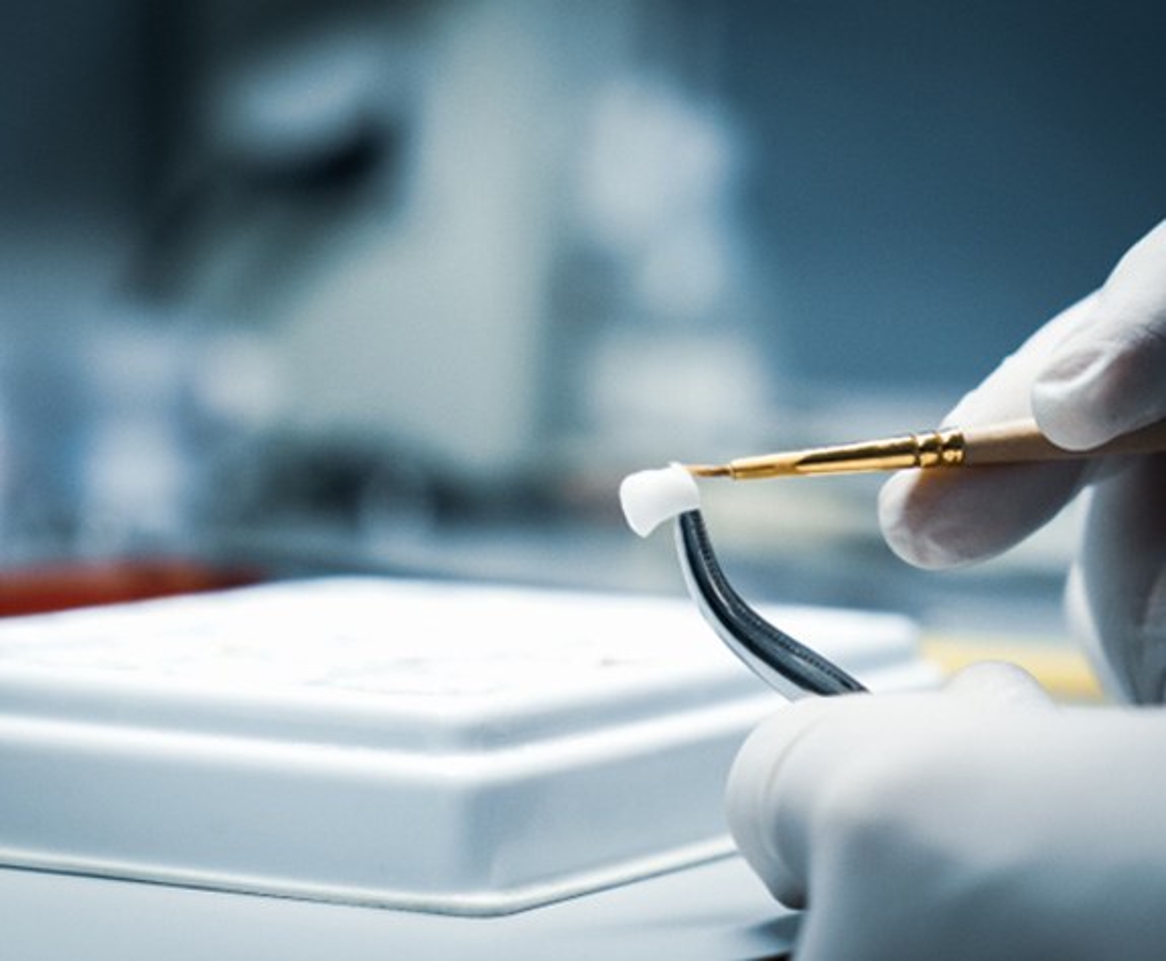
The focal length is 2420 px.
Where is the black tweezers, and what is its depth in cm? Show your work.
Position in the image: (751, 625)
Edge pixels: (676, 520), (820, 694)
Size in pixels = √((820 − 676)² + (694 − 520)²) = 226 px
True size ≈ 3.0 cm
Depth = focal length × true size / size in pixels = 2420 × 3.0 / 226 = 32.1 cm
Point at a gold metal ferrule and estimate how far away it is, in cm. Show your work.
Position in the image: (852, 457)
Edge pixels: (696, 473), (964, 447)
Size in pixels = √((964 − 696)² + (473 − 447)²) = 269 px
True size ≈ 3.5 cm
Depth = focal length × true size / size in pixels = 2420 × 3.5 / 269 = 31.5 cm
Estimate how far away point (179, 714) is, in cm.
32.1
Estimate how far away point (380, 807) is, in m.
0.305
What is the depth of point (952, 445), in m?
0.322
